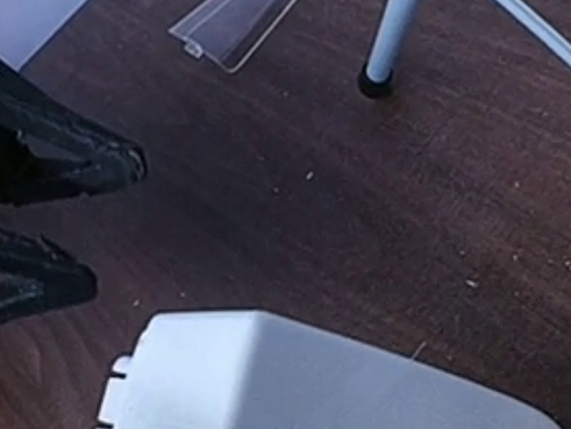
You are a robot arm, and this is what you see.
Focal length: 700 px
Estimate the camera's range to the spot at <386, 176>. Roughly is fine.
Roughly 38 centimeters.
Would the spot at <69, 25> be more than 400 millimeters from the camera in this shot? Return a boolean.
true
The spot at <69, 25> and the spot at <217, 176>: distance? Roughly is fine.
Approximately 30 centimeters.
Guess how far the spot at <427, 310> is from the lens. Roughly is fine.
Approximately 32 centimeters.
